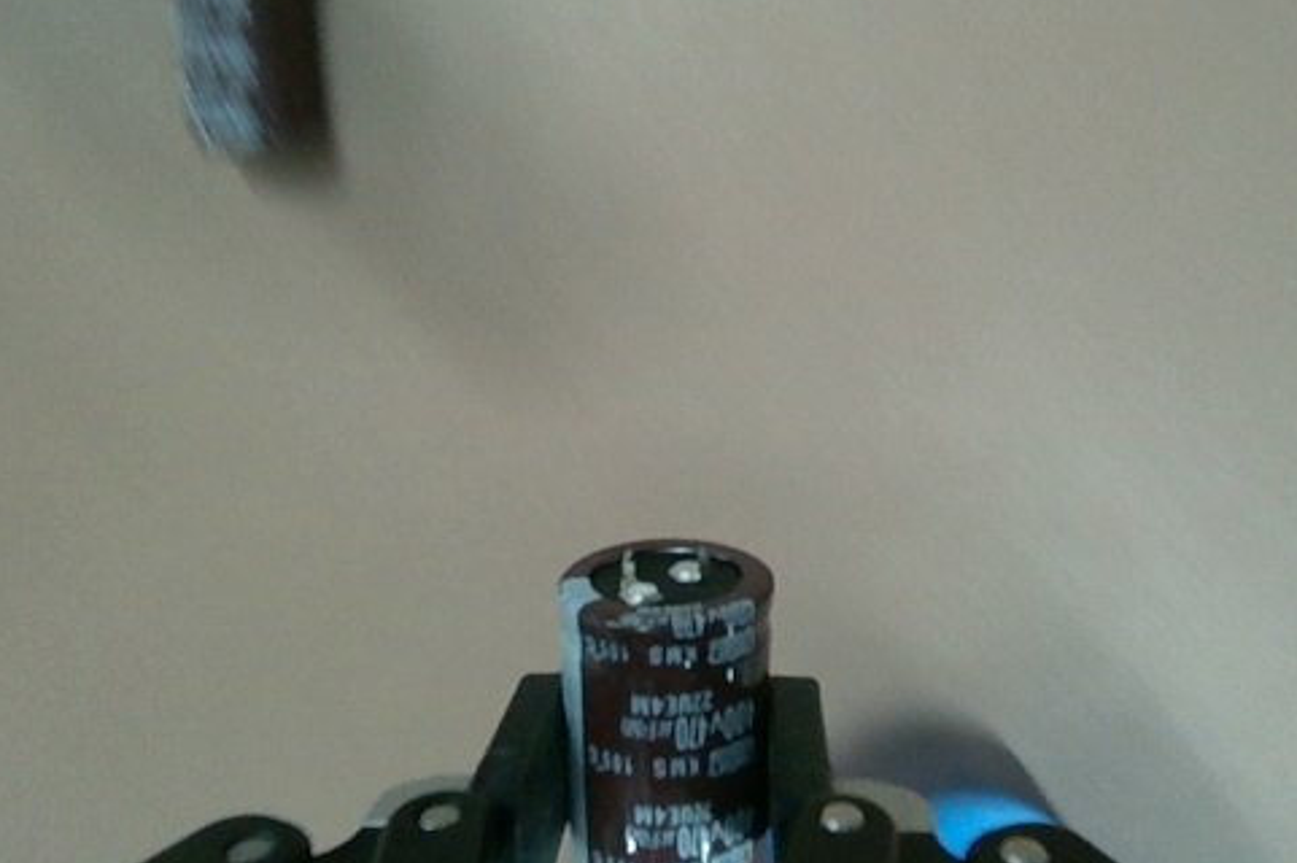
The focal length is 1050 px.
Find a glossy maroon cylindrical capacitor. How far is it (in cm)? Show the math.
Location: (664, 726)
Opposite edges: (570, 733), (767, 733)
Span in the image = 767 - 570 = 197 px
True span ≈ 2.7 cm
Distance = focal length * true span / span in the image = 1050 * 2.7 / 197 = 14.4 cm
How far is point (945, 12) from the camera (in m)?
0.279
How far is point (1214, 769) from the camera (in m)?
0.315
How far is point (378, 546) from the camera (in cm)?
31.0
